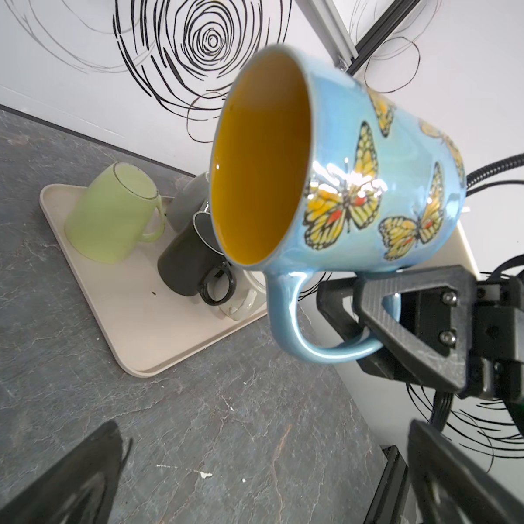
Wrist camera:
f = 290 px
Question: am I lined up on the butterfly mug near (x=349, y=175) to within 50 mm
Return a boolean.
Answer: False

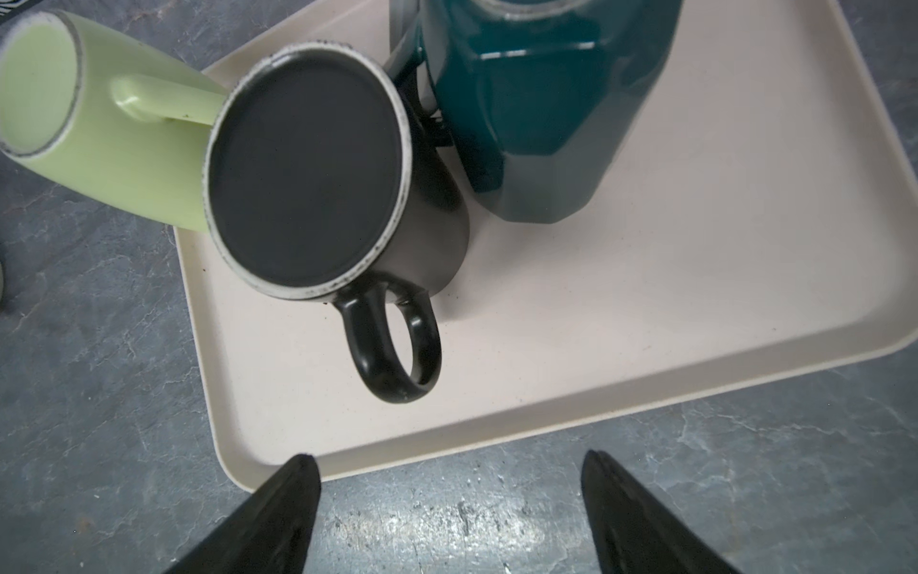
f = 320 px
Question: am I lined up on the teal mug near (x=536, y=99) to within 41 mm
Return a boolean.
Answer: False

